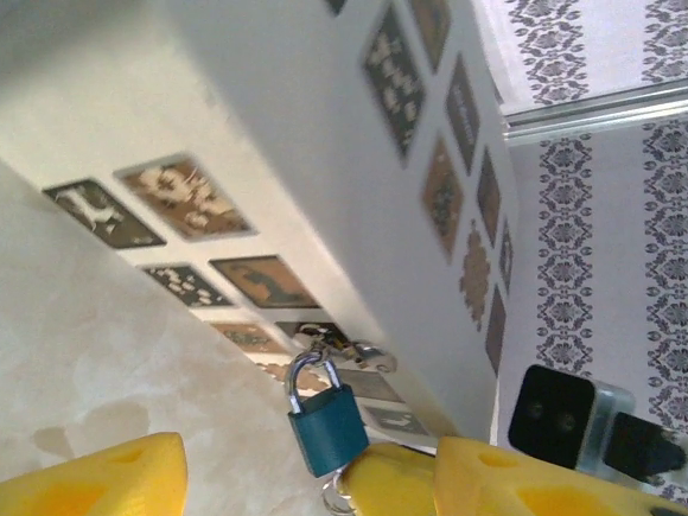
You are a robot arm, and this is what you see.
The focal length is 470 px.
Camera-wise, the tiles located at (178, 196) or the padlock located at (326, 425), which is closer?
The tiles
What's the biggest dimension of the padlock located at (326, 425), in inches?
1.6 in
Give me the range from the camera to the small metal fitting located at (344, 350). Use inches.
6.1 in
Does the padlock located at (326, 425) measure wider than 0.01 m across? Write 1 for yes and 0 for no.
1
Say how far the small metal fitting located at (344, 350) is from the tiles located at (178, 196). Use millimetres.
75 mm
